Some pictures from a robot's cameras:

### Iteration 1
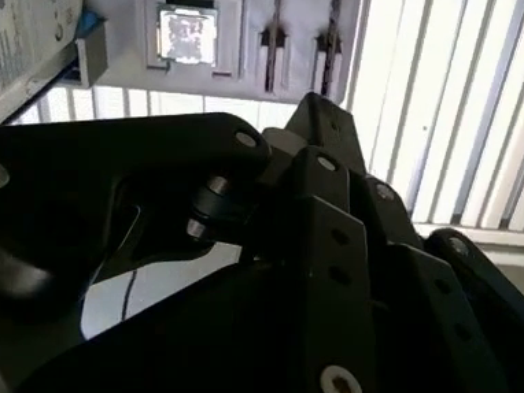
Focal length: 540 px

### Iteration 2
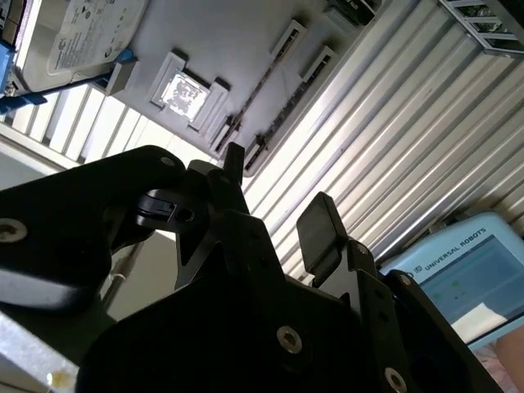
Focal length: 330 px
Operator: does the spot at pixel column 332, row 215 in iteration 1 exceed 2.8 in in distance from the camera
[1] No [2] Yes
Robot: 2
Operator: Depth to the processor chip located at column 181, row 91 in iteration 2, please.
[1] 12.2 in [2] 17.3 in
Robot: 1
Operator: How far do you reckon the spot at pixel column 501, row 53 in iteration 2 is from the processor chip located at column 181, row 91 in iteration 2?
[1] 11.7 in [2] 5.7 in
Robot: 1
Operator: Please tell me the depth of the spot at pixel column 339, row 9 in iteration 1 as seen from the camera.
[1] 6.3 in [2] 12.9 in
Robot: 2
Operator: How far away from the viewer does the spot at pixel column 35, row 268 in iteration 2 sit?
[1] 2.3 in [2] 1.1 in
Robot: 1
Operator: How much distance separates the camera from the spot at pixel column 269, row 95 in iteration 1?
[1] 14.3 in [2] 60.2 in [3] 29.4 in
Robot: 1
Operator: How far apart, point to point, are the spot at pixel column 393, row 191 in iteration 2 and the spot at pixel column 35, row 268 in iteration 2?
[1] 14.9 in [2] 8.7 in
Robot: 1
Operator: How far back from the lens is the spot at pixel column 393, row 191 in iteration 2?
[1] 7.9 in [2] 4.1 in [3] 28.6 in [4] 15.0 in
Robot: 4
